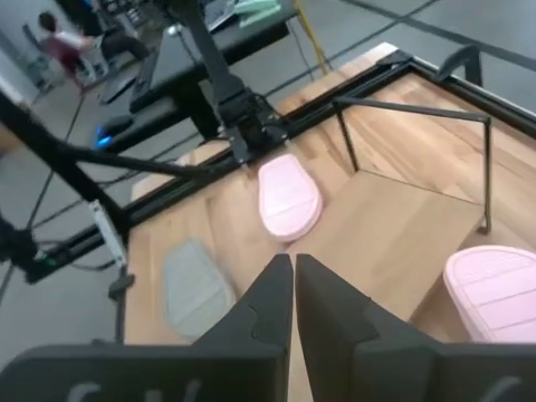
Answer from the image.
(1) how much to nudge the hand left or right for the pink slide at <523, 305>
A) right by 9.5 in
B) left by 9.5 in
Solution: A) right by 9.5 in
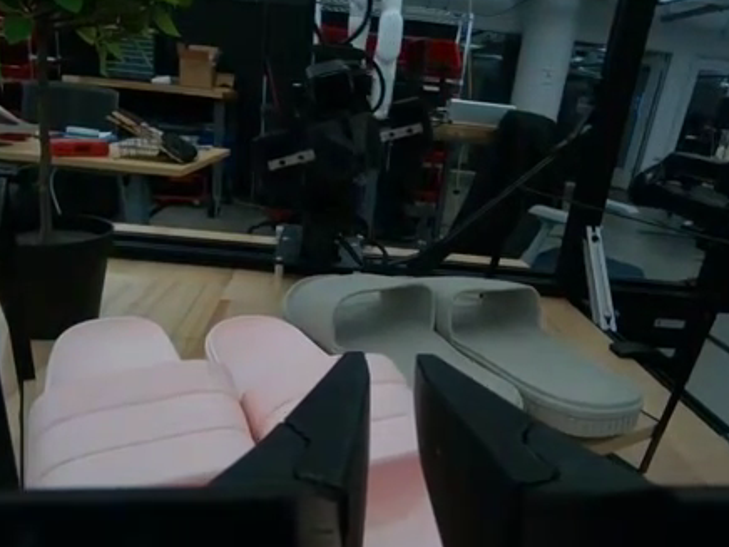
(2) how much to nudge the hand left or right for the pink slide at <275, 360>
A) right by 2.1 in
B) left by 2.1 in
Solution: B) left by 2.1 in
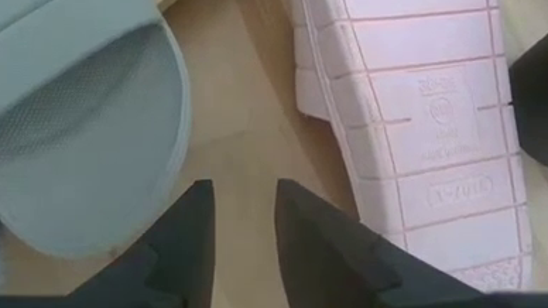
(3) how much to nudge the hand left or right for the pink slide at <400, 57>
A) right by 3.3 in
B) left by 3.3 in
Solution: A) right by 3.3 in
